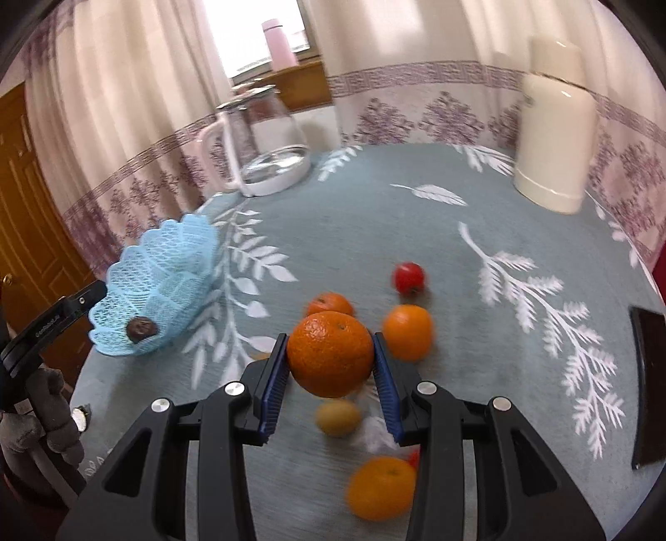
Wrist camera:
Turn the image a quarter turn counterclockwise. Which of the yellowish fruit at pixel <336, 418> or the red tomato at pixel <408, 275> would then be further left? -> the red tomato
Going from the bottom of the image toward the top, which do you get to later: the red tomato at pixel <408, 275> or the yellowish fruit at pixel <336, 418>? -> the red tomato
